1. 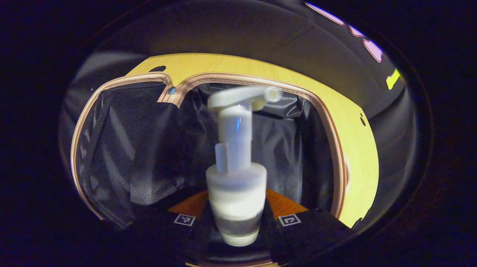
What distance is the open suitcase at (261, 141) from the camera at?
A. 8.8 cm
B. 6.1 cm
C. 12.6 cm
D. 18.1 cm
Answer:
D
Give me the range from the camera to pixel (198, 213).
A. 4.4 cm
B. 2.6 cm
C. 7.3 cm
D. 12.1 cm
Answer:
C
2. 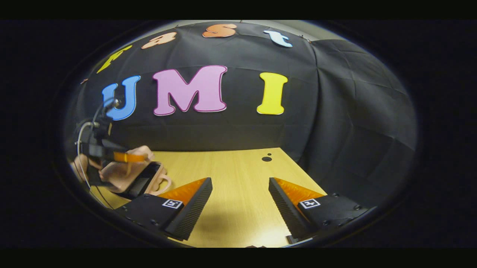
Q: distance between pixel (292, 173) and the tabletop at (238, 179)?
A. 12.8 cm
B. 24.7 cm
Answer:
B
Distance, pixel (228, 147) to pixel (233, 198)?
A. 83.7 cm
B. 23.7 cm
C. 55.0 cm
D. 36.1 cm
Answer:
D
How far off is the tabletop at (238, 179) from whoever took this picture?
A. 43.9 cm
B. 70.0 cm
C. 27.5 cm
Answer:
A
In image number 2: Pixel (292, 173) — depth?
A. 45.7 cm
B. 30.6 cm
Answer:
A
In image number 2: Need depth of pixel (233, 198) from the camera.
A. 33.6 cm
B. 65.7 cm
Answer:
A
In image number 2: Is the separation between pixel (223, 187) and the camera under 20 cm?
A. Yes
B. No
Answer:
B
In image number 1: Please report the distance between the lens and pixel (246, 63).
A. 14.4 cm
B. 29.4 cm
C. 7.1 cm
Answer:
B
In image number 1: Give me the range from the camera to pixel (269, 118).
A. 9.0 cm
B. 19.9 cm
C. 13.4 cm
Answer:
B
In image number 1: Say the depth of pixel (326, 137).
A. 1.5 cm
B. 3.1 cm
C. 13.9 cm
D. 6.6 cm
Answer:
C
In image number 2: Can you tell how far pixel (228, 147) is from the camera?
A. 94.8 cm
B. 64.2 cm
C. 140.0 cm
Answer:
B
